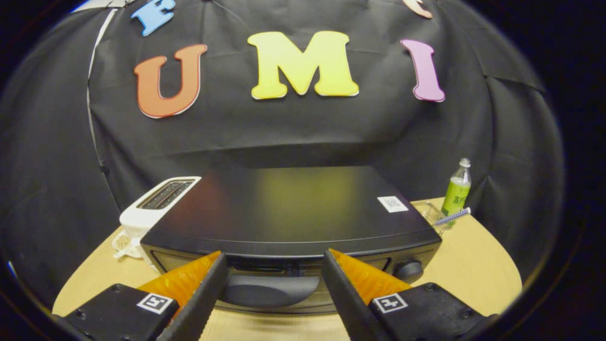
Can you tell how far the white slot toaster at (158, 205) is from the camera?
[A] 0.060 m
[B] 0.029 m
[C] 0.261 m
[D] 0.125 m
C
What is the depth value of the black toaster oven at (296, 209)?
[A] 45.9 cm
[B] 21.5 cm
B
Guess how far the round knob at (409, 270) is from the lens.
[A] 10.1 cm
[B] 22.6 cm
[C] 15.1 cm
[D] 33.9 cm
C
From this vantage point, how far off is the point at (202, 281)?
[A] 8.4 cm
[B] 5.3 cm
A
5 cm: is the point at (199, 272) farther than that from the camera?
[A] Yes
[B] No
A
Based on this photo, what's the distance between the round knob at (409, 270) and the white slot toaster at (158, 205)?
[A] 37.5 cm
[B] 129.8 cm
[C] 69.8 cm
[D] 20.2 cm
A
